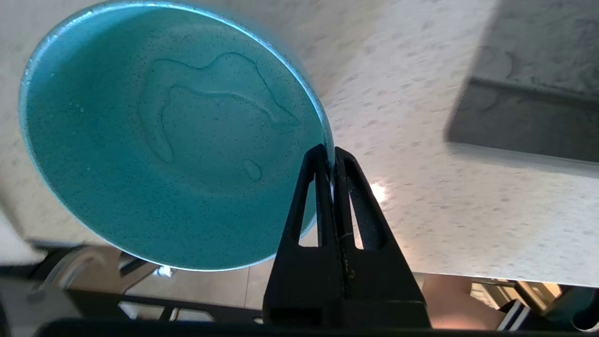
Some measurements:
**Question:** what depth is the teal bowl @ <159, 141> at
**Answer:** ~17.9 cm

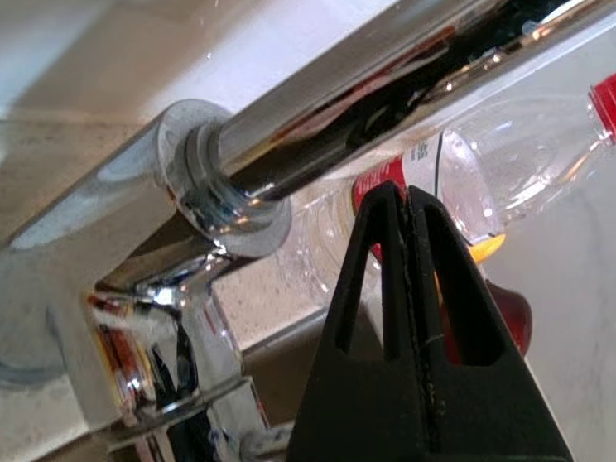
**Question:** what depth is the chrome tap @ <217, 190> at
**Answer:** ~13.0 cm

